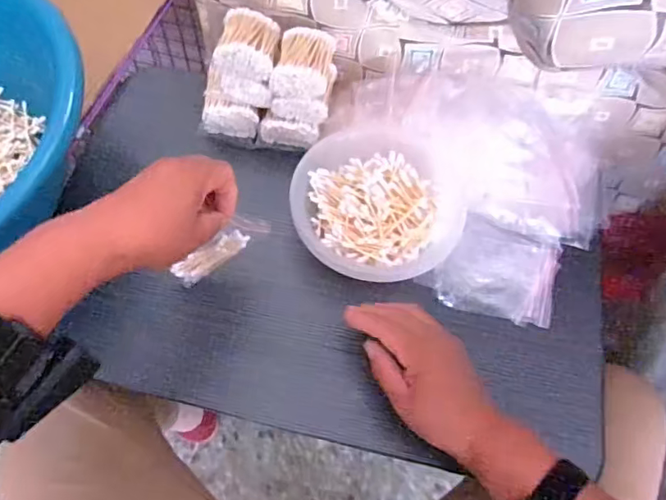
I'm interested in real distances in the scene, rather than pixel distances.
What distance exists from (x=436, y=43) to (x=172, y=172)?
0.33 meters

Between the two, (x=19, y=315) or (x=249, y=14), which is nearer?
(x=19, y=315)

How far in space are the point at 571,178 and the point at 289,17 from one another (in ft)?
1.14

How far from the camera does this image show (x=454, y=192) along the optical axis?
52.5 cm

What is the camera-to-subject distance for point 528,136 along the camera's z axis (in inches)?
21.32

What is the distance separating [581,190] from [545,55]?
0.24m

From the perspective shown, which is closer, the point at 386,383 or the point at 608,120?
the point at 386,383

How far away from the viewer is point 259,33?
1.721 feet

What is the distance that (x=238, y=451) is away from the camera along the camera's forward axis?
0.93 metres

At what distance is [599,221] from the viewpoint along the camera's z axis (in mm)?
577

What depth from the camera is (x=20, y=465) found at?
18.15 inches

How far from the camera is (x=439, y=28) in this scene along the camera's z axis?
1.768ft

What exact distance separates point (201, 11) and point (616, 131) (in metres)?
0.49

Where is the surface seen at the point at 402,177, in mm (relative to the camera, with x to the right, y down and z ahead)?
(69, -72, 521)

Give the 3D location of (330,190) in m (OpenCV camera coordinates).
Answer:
(-0.002, -0.059, 0.521)

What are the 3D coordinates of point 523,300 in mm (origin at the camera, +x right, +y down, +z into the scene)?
(192, 50, 535)

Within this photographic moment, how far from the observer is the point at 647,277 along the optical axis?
2.317 feet

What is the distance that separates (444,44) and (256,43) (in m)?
0.20

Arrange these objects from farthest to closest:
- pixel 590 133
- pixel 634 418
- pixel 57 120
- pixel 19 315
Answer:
pixel 590 133, pixel 634 418, pixel 57 120, pixel 19 315

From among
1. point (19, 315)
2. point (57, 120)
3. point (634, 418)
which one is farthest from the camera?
point (634, 418)

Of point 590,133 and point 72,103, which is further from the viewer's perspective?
point 590,133

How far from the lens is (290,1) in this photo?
52.6 cm

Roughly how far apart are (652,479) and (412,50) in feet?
1.61
